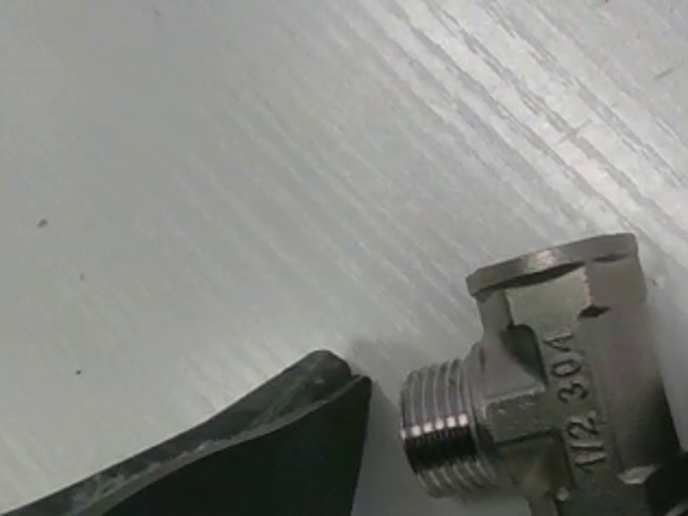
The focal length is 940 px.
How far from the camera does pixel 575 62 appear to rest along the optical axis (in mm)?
154

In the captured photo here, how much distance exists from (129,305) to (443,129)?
6.1 cm

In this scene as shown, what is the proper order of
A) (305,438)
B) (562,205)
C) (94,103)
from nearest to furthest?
(305,438), (562,205), (94,103)

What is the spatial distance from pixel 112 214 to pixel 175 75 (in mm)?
26

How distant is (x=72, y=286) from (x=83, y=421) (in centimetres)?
2.3

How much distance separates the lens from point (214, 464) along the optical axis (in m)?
0.102

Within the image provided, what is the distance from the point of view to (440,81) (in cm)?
15.9

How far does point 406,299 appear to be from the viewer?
0.515ft

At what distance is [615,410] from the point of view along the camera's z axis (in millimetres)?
124

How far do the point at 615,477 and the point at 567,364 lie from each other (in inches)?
0.66

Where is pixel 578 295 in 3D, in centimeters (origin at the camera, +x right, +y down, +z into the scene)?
(3.2, 0.5, 12.7)

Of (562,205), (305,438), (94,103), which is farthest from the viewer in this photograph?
(94,103)

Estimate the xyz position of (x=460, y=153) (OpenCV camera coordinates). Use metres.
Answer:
(0.020, -0.017, 0.157)

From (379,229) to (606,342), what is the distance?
0.155 feet

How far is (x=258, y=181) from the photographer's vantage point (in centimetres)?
16.6

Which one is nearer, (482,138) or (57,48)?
(482,138)

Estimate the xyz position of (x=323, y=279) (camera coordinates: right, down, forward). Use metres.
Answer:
(-0.003, 0.004, 0.161)

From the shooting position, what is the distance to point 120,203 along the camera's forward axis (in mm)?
171

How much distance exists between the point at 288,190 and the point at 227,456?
6.9 cm

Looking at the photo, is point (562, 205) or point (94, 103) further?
point (94, 103)

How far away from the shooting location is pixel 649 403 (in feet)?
0.417

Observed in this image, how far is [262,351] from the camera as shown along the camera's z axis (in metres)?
0.162
